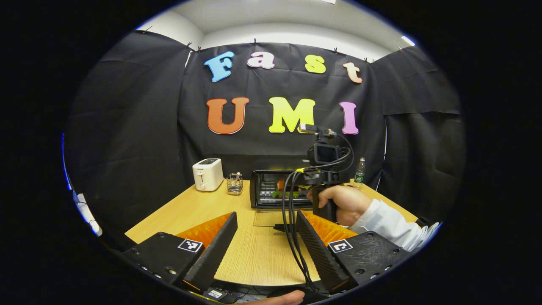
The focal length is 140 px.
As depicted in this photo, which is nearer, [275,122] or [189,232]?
[189,232]

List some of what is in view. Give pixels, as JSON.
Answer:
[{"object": "small wire holder", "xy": [234, 184]}]

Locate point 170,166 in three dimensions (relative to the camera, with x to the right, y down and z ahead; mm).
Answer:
(-688, 86, 751)

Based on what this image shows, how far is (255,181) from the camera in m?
0.500

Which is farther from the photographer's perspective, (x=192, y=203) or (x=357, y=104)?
(x=357, y=104)

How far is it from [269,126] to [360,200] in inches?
31.46

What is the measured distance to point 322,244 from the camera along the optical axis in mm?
71

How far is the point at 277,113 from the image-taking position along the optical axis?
35.33 inches

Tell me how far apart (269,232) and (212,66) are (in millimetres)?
1284

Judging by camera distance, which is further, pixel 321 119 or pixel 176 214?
pixel 321 119

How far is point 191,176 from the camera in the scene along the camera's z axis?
92.6cm

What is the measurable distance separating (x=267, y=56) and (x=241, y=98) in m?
0.486

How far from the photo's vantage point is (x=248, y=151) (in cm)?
91.5

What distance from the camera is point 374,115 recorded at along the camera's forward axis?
86.5 cm

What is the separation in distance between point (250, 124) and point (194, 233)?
875 millimetres

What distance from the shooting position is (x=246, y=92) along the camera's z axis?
0.870 metres

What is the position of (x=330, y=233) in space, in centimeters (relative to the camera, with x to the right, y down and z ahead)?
(5.2, 7.4, 8.7)

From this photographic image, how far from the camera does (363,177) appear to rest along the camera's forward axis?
0.628m
